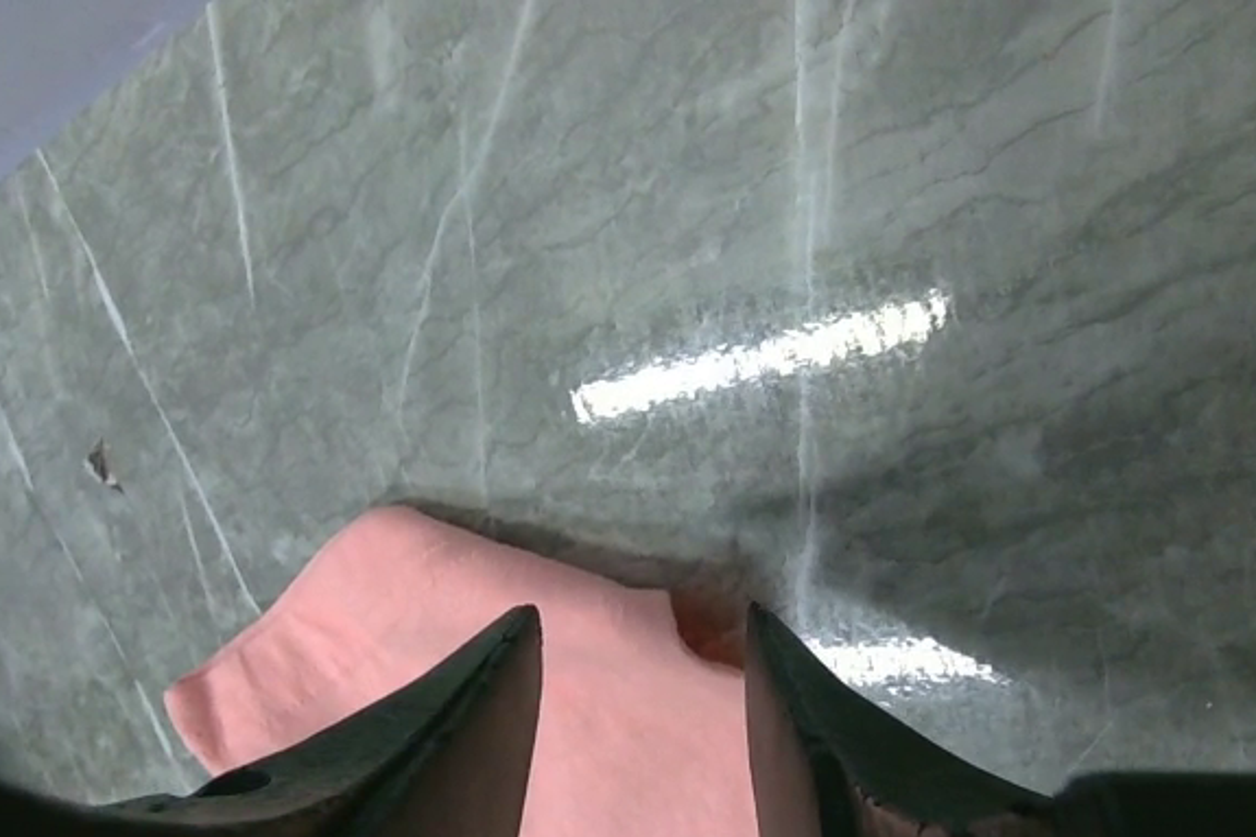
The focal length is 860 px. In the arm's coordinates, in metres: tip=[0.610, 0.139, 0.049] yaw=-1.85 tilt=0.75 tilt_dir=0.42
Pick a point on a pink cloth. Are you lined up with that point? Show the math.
Pink cloth: pixel (610, 809)
Spot straight below the gripper: (714, 576)
Error right in the image: about -0.028 m
Error up in the image: about -0.066 m
Image right, in the arm's axes = (cos(yaw), sin(yaw)) = (cos(-1.85), sin(-1.85)) = (-0.276, -0.961)
Image up, in the arm's axes = (-sin(yaw), cos(yaw)) = (0.961, -0.276)
Move = error right * image right + error up * image up = -0.028 * (-0.276, -0.961) + (-0.066) * (0.961, -0.276) = (-0.056, 0.045) m
Goal = tip + move = (0.610, 0.139) + (-0.056, 0.045) = (0.554, 0.184) m
Distance to move = sqrt((-0.056)^2 + 0.045^2) = 0.072 m
Lined up (within 0.02 m)? 0.072 >= 0.02, so no
